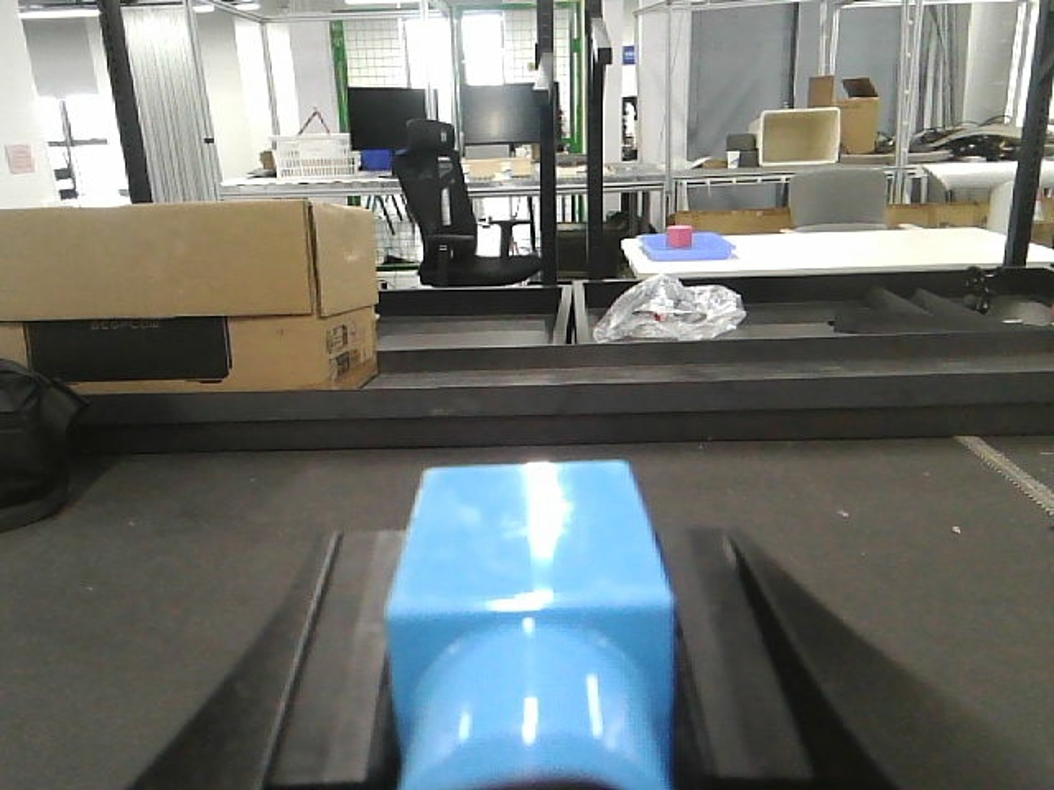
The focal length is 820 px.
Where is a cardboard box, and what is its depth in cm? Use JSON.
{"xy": [167, 297], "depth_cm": 94.1}
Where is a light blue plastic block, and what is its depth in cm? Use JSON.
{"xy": [532, 599], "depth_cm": 7.9}
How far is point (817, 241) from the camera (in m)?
2.286
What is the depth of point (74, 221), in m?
0.928
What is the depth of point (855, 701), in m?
0.073
